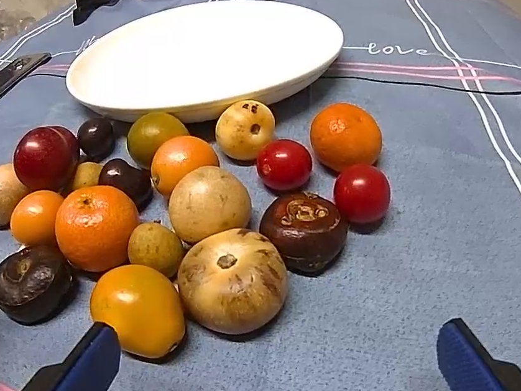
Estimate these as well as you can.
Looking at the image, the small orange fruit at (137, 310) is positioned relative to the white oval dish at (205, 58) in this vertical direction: down.
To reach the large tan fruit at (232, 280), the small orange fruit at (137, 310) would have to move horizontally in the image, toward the right.
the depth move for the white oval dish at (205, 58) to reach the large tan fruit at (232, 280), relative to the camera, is closer
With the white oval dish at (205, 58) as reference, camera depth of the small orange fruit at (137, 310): closer.
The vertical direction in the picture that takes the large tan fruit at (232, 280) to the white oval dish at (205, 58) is up.
